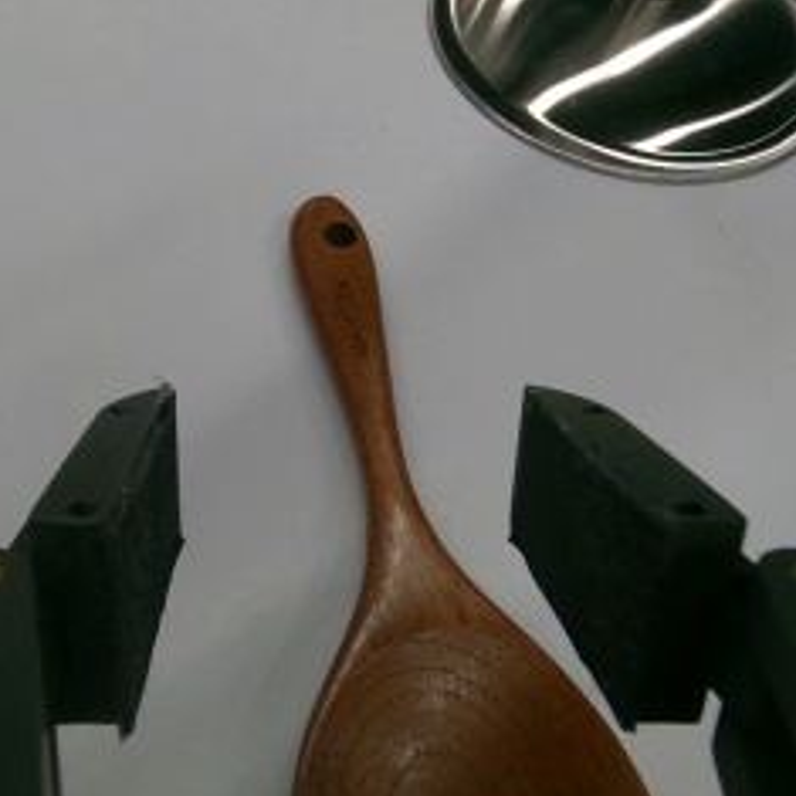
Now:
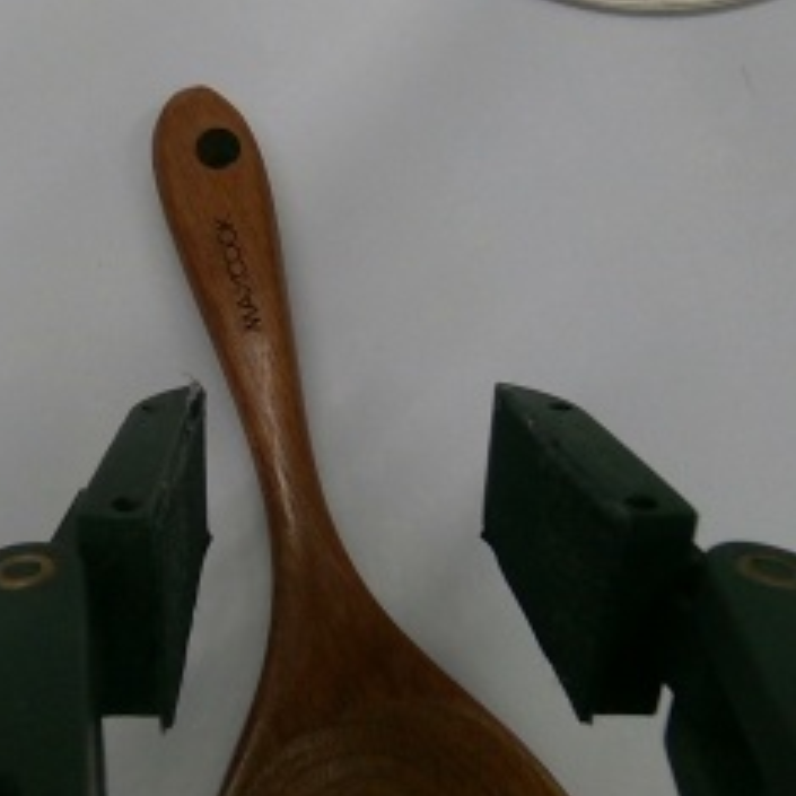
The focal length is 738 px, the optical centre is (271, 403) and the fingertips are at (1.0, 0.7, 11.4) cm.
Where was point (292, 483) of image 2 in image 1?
[394, 465]
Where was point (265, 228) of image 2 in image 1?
[372, 290]
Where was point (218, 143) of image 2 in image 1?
[340, 233]
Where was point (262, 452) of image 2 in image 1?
[366, 439]
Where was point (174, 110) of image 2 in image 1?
[309, 208]
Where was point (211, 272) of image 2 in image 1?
[332, 314]
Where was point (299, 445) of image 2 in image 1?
[393, 438]
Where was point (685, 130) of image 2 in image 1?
[678, 258]
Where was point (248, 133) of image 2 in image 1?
[361, 229]
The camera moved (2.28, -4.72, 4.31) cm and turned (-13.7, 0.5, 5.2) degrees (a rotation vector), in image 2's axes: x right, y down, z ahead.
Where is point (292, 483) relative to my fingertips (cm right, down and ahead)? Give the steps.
Match in image 1: (394, 465)
Lens distortion: small
Corrected for the turn = (394, 465) rotated by (13.7, -0.5, -5.2) degrees = (386, 276)
Disparity in y = 276 - 483 = -207 px
Pixels from centre = 276 - 403 = -127 px
Depth = (focal length * move down - pixels from centre * move ahead) / disparity = (738 * (-4.72) - (-127) * 4.31) / (-207) = (-3483.36 - (-547.37)) / (-207) = -2935.99 / (-207) = 14.2 cm
Right of the camera = (x - centre x) * depth / focal length = (292 - 271) * 14.2 / 738 = 0.4 cm
Down from the camera = (y - centre y) * depth / focal length = (483 - 403) * 14.2 / 738 = 1.5 cm
From the fingertips = (right, down, depth) - fingertips = (0.4, 1.5, 14.2) - (1.0, 0.7, 11.4) = (-0.6, 0.8, 2.8) cm
Between the fingers? no
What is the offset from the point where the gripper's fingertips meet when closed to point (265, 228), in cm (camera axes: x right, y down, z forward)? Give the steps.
Match in image 1: (372, 290)
Lens distortion: small
Corrected for the turn = (372, 290) rotated by (13.7, -0.5, -5.2) degrees = (353, 90)
Disparity in y = 90 - 228 = -138 px
Pixels from centre = 90 - 403 = -313 px
Depth = (focal length * move down - pixels from centre * move ahead) / disparity = (738 * (-4.72) - (-313) * 4.31) / (-138) = (-3483.36 - (-1349.03)) / (-138) = -2134.33 / (-138) = 15.5 cm
Right of the camera = (x - centre x) * depth / focal length = (265 - 271) * 15.5 / 738 = -0.1 cm
Down from the camera = (y - centre y) * depth / focal length = (228 - 403) * 15.5 / 738 = -3.7 cm
From the fingertips = (right, down, depth) - fingertips = (-0.1, -3.7, 15.5) - (1.0, 0.7, 11.4) = (-1.1, -4.4, 4.1) cm
Between the fingers? no
